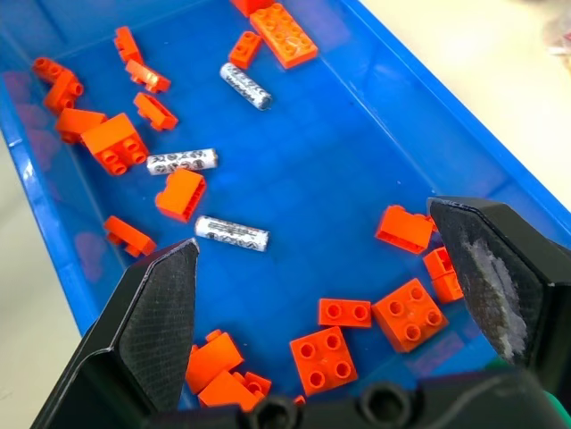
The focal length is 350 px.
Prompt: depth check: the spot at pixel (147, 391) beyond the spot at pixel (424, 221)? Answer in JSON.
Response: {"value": false}

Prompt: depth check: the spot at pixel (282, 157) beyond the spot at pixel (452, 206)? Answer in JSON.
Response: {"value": true}

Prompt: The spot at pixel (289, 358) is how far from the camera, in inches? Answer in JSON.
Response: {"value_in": 8}

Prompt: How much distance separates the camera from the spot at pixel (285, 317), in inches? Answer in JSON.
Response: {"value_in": 8}

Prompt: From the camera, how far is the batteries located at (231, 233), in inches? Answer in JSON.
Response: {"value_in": 8}

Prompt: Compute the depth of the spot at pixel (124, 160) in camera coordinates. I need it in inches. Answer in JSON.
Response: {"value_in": 9}

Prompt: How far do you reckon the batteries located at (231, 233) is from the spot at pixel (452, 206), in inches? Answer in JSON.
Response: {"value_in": 6}

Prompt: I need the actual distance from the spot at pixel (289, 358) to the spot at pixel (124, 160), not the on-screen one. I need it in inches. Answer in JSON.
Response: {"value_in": 6}

